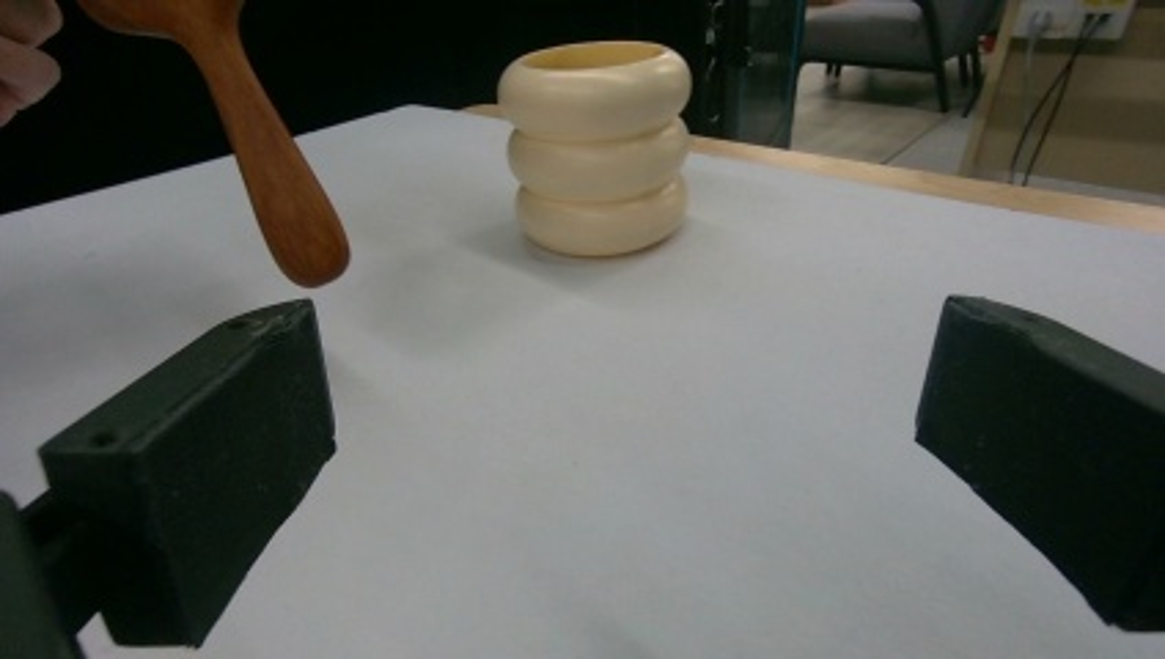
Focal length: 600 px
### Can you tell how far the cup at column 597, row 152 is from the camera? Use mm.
Approx. 302 mm

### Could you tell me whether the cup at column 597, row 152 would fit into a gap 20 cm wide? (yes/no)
Yes

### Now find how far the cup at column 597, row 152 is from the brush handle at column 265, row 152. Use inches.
Approx. 5.9 in

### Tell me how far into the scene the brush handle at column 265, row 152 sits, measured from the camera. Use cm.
Approx. 22.7 cm

